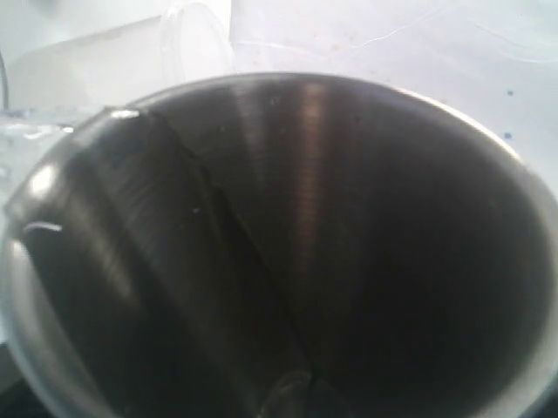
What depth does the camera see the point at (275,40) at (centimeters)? 74.8
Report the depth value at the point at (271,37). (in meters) 0.754
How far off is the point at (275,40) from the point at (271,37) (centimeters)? 1.2
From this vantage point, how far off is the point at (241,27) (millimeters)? 783
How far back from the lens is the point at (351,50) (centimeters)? 71.0
